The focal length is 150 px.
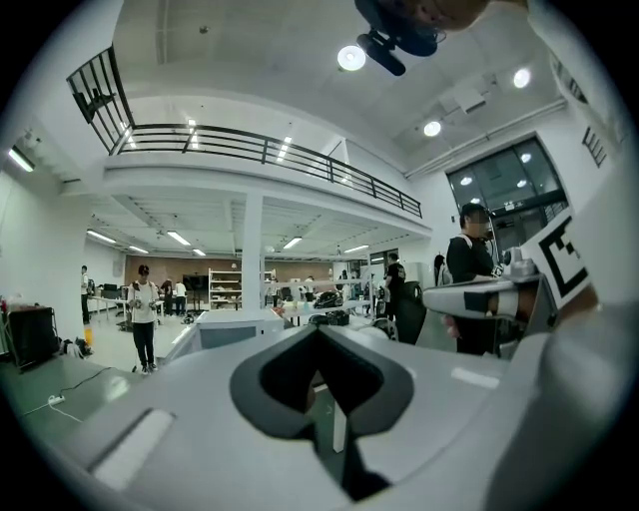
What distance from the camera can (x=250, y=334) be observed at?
0.656 m

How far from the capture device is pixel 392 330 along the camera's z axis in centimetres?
111.6
